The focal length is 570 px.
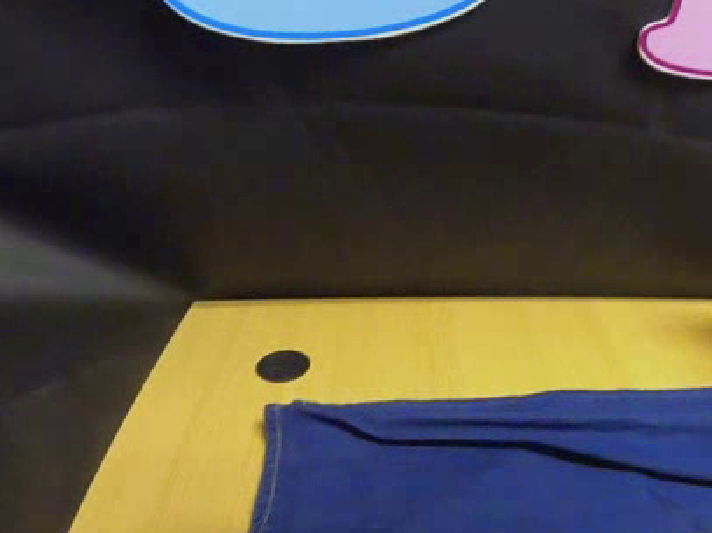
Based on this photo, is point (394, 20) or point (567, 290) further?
point (567, 290)

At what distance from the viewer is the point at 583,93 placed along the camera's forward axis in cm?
43.9

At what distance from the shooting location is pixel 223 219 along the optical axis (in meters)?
0.560

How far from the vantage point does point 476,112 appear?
46.0 centimetres

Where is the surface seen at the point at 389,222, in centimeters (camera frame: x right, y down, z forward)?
(3.2, -4.9, 56.1)

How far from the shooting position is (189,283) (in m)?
0.638

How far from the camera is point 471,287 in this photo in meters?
0.627

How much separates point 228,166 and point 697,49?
43.1 cm

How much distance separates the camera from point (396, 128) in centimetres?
47.7

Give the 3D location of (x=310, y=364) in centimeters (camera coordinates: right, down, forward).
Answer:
(-4.6, 10.8, 55.1)

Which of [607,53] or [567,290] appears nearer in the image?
[607,53]

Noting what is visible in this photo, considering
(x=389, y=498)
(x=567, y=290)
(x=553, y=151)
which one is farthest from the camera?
(x=567, y=290)

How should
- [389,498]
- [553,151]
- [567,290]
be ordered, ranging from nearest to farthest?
[389,498] < [553,151] < [567,290]

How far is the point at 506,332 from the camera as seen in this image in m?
0.581

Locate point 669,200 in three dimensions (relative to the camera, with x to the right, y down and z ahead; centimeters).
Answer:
(31.1, -8.8, 51.1)

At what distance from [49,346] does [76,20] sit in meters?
0.404

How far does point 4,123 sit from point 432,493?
52.9 centimetres

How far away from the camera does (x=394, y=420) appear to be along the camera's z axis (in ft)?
1.475

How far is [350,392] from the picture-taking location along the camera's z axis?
506 mm

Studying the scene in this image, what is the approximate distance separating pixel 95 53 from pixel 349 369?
1.355 ft

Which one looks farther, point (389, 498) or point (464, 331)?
point (464, 331)

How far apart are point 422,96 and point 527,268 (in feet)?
0.839

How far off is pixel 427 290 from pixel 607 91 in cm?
31.9
